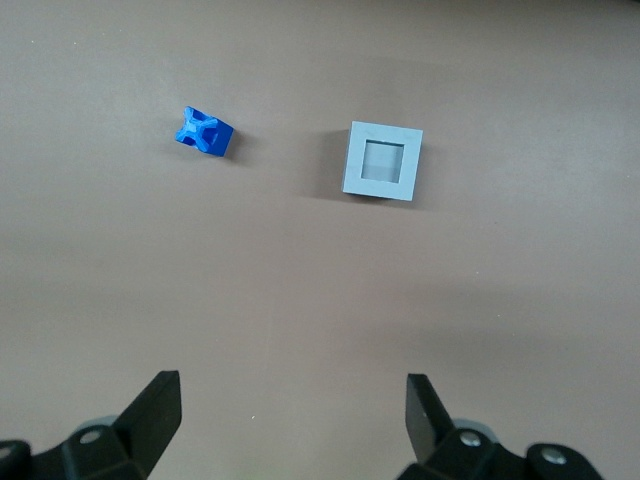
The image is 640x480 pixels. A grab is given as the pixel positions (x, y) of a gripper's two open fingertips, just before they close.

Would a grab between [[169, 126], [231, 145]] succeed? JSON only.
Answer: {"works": true}

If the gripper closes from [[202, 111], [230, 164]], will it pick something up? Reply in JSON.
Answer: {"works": false, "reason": "finger_hits_object"}

